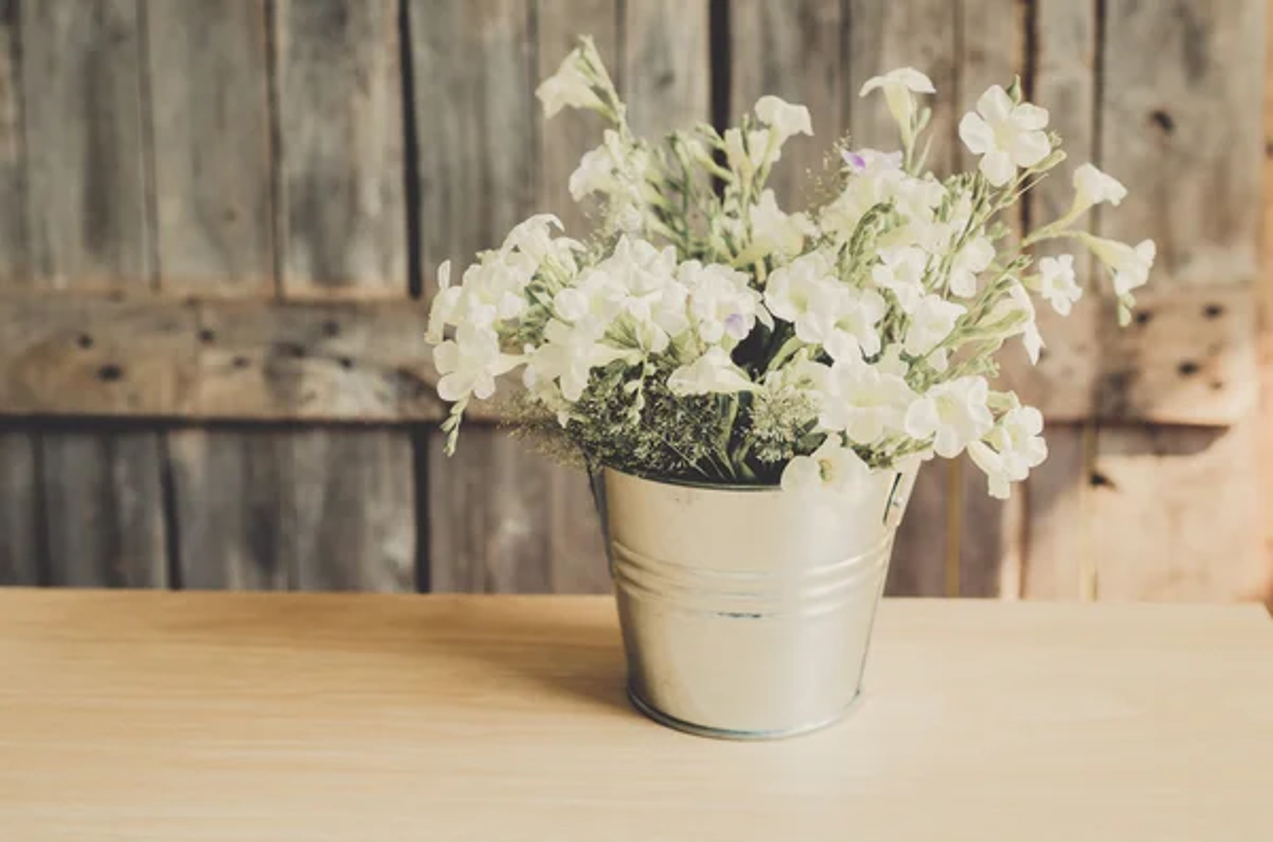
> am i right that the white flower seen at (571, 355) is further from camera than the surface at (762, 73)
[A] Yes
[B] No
B
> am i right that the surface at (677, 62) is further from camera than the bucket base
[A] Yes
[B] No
A
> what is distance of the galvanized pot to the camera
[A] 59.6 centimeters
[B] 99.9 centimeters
B
